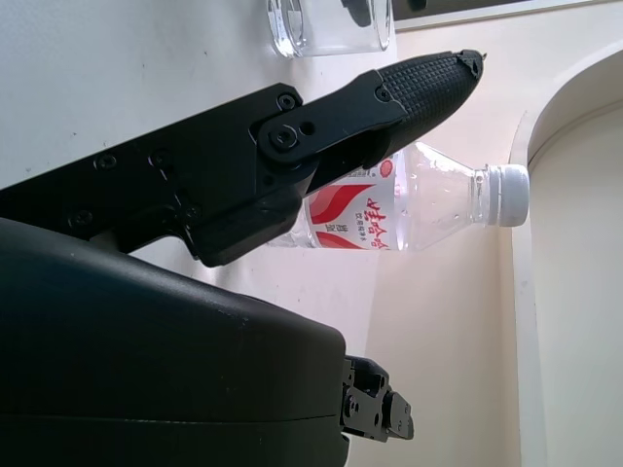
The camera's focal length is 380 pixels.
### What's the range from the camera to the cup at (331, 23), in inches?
11.4 in.

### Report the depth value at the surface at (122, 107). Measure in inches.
6.8 in.

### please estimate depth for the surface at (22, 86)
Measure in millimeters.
134 mm.

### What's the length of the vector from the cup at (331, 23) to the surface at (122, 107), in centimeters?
18.5 cm.

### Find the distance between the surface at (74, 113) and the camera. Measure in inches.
5.9 in.

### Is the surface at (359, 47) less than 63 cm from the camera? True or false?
True.

